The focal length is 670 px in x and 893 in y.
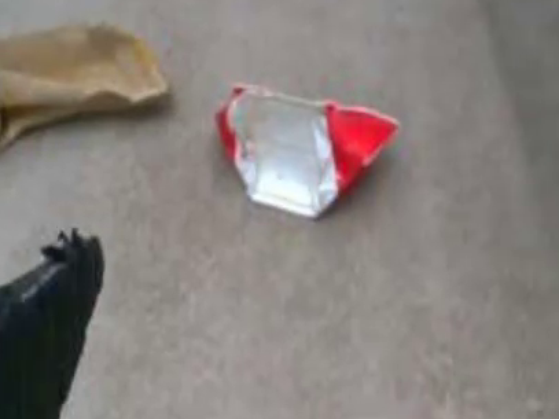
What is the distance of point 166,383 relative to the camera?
1.542ft

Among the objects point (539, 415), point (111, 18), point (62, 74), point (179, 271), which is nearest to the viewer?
point (539, 415)

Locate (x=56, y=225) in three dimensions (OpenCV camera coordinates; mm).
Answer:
(-184, 11, 570)

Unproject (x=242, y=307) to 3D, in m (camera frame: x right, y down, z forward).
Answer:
(-0.027, 0.056, 0.509)

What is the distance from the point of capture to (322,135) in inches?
21.23

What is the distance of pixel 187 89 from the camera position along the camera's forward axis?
2.209 ft

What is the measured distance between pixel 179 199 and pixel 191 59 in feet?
0.544

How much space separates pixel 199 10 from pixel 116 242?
11.02 inches

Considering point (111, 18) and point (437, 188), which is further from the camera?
point (111, 18)

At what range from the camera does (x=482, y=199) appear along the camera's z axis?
56.7cm

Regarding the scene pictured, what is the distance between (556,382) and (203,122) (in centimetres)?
35.8

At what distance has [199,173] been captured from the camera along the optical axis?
0.599 meters

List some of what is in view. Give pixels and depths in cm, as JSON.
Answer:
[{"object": "crumpled brown paper bag", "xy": [55, 81], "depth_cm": 62.3}, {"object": "red-and-white carton", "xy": [302, 144], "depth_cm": 55.0}]

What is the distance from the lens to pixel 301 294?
51.4cm

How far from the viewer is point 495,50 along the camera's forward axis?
0.698m

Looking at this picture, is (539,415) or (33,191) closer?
(539,415)

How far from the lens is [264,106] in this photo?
21.75 inches

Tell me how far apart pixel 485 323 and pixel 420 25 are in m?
0.320
